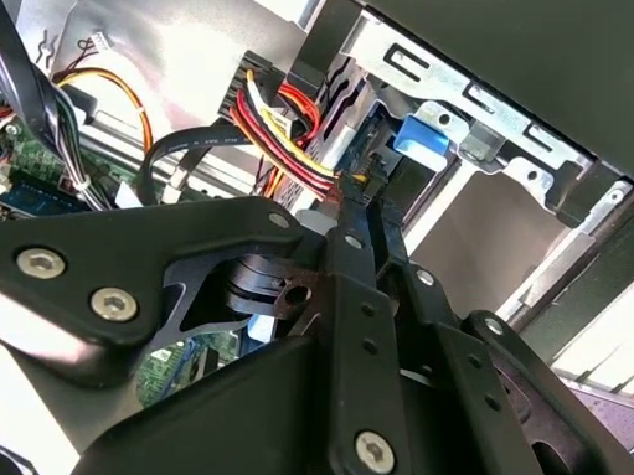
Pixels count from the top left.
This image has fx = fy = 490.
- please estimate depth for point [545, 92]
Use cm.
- About 12.9 centimeters.
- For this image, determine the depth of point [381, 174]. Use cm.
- About 16.0 centimeters.
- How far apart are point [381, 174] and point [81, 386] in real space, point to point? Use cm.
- About 11.4 centimeters.
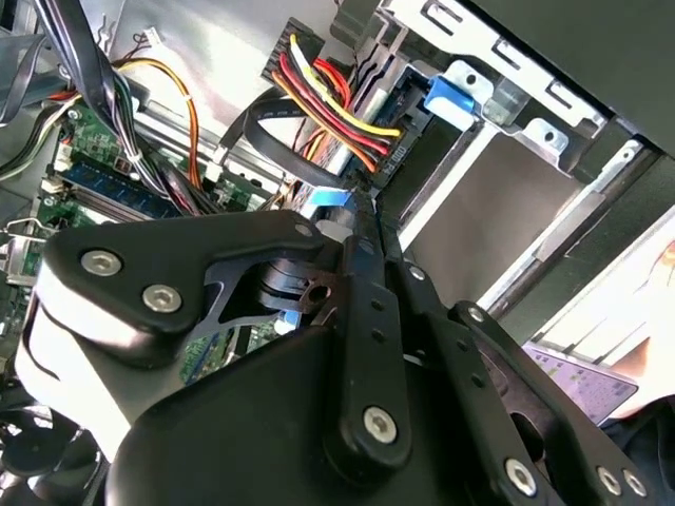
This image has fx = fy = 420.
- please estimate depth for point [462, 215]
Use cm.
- About 25.7 centimeters.
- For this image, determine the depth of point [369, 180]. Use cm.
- About 15.3 centimeters.
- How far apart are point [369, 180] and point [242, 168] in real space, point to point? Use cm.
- About 17.6 centimeters.
